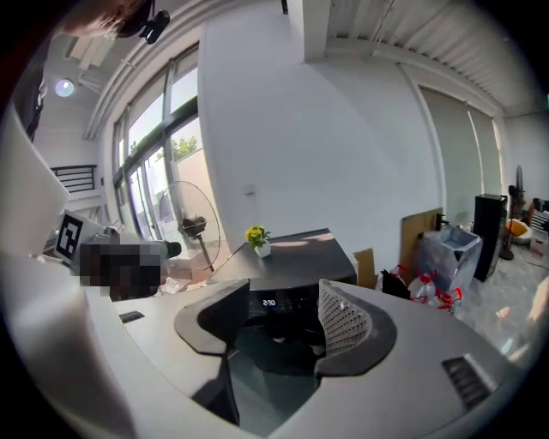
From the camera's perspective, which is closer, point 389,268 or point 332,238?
point 332,238

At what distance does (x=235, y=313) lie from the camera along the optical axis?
0.240 ft

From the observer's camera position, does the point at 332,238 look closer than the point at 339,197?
Yes

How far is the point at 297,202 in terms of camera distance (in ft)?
3.55

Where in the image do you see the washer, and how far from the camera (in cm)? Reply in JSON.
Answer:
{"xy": [296, 253], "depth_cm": 58.6}

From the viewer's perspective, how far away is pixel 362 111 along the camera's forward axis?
0.83m

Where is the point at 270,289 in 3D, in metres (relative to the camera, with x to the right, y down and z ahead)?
(-0.029, 0.227, 0.379)

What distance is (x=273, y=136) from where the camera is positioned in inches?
39.01

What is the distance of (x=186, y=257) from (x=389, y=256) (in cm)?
219.6

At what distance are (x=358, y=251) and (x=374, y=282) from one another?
0.44 m

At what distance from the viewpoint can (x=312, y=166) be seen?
3.289ft

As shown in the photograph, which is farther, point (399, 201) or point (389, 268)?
point (389, 268)

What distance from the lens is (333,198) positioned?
40.65 inches

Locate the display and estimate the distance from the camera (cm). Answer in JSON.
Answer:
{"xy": [268, 303], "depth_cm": 38.3}

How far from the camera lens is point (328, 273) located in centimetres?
38.1

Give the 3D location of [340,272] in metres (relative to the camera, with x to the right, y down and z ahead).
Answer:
(0.194, 0.174, 0.372)

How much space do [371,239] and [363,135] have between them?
931 millimetres

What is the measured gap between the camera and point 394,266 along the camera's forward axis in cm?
106.4

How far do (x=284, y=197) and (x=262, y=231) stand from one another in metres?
0.54
